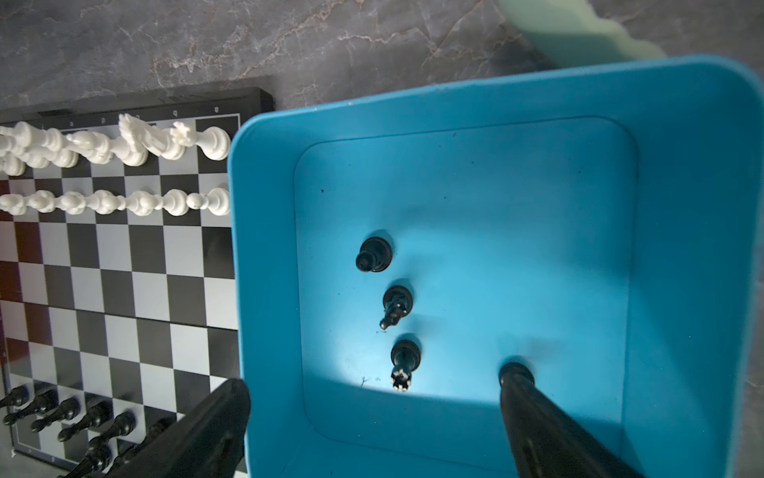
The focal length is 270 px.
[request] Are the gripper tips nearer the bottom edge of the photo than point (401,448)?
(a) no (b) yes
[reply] a
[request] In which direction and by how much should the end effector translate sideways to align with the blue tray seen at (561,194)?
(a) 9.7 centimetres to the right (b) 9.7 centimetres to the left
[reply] a
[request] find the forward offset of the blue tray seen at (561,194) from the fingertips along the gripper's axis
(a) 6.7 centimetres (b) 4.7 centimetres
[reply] a
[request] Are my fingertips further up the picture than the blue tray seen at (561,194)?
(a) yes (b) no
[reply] b
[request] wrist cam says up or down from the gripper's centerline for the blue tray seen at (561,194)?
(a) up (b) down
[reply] a
